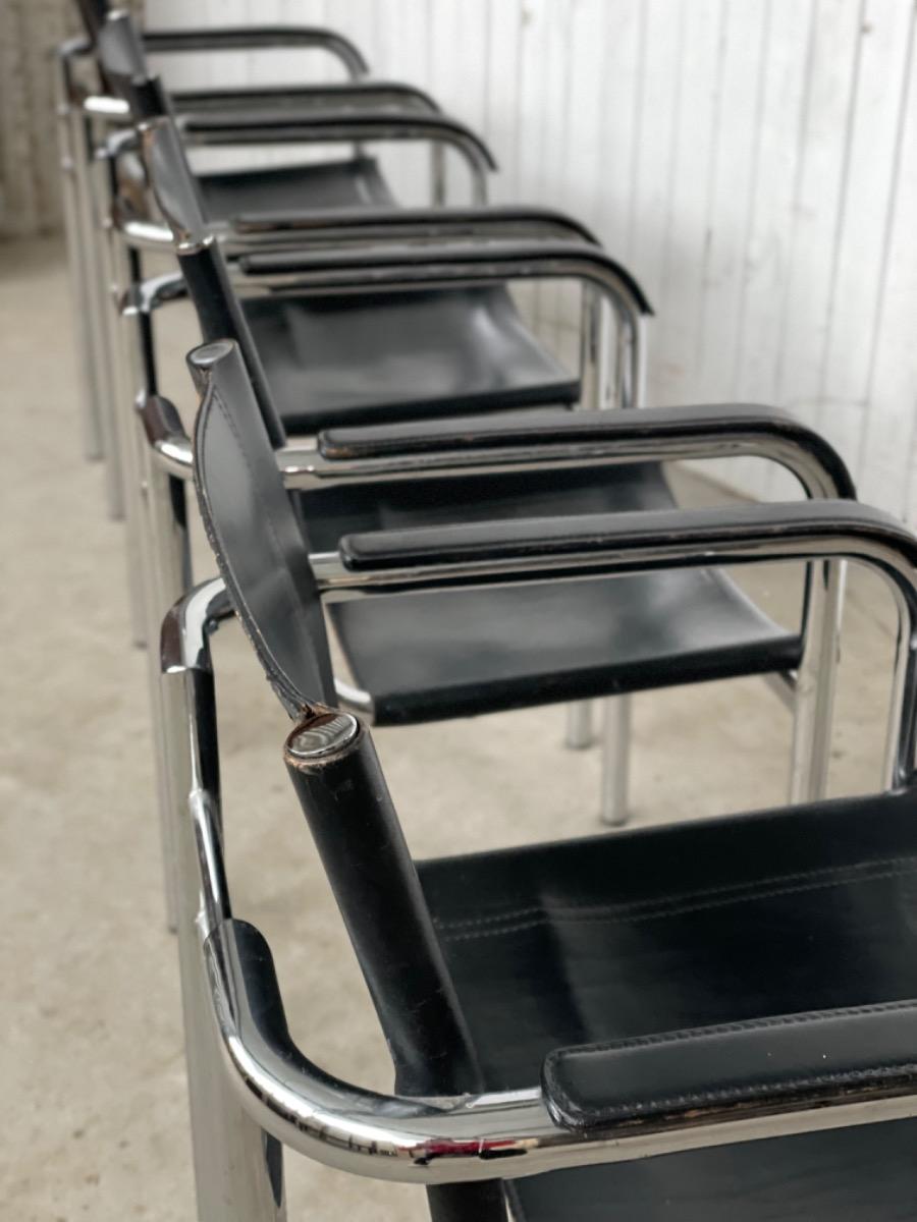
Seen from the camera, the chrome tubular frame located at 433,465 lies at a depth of 1.62 m.
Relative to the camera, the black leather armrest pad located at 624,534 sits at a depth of 1.47 m.
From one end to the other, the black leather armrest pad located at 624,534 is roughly 0.34 m.
